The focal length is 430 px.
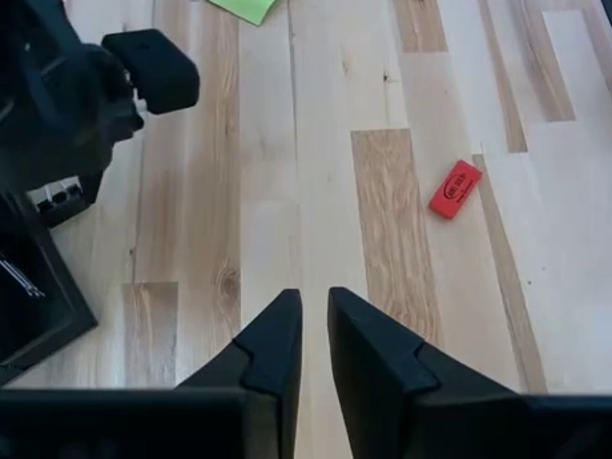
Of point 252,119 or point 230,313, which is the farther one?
point 252,119

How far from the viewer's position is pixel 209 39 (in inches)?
14.61

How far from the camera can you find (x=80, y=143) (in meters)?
0.168

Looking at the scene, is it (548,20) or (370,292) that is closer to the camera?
(370,292)

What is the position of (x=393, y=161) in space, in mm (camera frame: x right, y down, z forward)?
(66, -52, 334)

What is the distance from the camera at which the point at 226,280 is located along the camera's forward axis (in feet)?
0.978

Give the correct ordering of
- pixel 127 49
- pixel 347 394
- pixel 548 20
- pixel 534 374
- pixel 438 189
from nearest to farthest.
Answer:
1. pixel 347 394
2. pixel 127 49
3. pixel 534 374
4. pixel 438 189
5. pixel 548 20

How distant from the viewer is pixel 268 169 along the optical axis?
1.078ft

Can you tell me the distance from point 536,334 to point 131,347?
0.883ft

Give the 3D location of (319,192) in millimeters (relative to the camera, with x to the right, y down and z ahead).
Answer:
(10, -28, 324)

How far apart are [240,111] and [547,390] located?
293 mm

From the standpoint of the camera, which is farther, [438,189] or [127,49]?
[438,189]

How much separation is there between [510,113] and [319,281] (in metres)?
0.205

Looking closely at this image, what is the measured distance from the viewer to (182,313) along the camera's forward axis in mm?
289

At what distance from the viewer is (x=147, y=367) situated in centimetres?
27.6

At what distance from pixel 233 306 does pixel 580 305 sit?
0.234 m

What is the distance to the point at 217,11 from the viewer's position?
382mm

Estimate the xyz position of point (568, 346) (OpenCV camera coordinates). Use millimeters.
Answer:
(171, 76, 290)

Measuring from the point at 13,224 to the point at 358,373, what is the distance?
0.299 metres

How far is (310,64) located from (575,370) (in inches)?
11.62

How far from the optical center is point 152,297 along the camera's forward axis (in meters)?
0.292

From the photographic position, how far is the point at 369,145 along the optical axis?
33.9cm

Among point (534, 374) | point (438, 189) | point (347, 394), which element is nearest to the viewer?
point (347, 394)
